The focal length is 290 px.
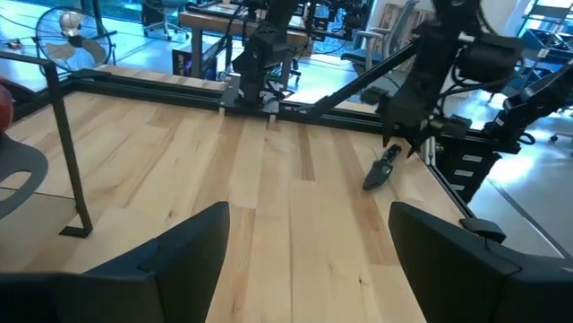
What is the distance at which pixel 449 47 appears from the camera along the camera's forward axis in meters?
0.42

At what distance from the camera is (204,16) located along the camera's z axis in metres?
1.73

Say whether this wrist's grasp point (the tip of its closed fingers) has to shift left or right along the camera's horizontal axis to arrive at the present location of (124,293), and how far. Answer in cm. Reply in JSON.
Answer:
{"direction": "left", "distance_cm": 3.7}

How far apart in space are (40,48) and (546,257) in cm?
416.4

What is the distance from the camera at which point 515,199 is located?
2.27m

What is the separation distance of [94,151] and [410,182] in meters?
0.51

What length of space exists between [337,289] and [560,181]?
3.39 m

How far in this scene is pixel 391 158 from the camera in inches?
21.63

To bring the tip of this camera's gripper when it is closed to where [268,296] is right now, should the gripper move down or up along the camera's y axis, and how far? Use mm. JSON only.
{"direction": "down", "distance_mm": 110}

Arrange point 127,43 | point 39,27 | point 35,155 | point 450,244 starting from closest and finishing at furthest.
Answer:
point 450,244
point 35,155
point 39,27
point 127,43

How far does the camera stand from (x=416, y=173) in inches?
21.09

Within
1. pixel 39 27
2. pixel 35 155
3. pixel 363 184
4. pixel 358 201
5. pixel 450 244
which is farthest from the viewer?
pixel 39 27

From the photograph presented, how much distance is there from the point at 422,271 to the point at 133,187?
38.4 cm

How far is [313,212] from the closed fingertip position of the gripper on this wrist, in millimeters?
293

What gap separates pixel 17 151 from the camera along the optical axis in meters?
0.20

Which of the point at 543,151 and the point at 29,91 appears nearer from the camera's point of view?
the point at 29,91

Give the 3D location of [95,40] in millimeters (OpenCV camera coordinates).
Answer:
(-1871, -1198, 2778)

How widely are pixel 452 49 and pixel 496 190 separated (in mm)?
2432

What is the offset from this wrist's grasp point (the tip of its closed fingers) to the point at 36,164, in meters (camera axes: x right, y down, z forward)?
(-0.186, -0.019, 0.090)

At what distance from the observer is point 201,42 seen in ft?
5.88

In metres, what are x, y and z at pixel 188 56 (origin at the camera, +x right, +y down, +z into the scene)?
(-0.791, -0.850, 2.282)

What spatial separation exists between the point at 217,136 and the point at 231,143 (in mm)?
32

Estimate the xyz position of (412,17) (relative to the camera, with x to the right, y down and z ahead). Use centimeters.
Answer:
(126.3, -150.0, 293.6)

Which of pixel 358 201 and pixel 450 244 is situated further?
pixel 358 201

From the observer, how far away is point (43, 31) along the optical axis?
2.54m

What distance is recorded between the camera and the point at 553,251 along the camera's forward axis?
1.80m

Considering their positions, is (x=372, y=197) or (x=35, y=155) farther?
(x=372, y=197)
